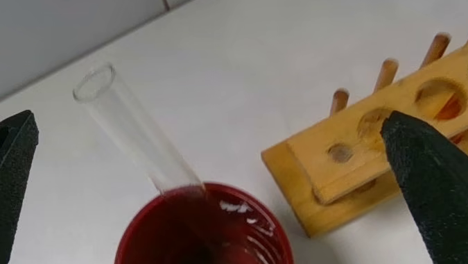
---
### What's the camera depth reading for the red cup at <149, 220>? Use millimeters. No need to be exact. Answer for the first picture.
215 millimeters

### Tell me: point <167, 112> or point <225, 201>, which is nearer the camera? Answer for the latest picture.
point <225, 201>

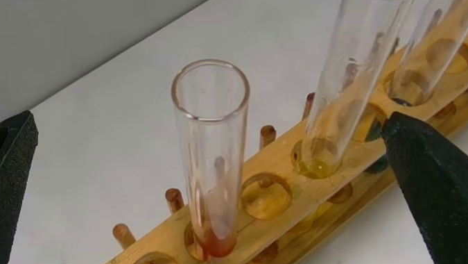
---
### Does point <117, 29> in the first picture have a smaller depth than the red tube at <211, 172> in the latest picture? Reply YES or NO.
NO

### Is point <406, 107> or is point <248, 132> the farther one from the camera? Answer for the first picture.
point <248, 132>

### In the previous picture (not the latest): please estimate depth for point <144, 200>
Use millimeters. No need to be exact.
312 millimeters

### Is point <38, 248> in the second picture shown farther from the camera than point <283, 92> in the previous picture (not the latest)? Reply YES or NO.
NO

